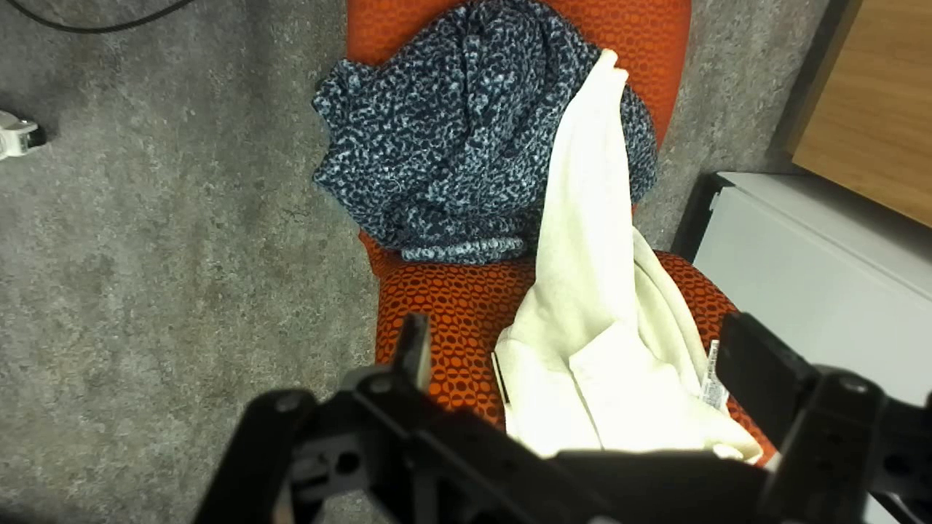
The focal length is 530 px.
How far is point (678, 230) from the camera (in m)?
1.658
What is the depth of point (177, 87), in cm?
114.3
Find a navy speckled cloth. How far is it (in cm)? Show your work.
Pixel: (441, 118)
Edge pixels: (324, 82), (549, 155)
Apparent span = sqrt((549 - 324)**2 + (155 - 82)**2) = 237 px
Actual span ~ 30.8 cm
Depth = focal length * actual span / apparent span = 530 * 30.8 / 237 = 68.9 cm
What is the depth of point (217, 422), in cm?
161.7
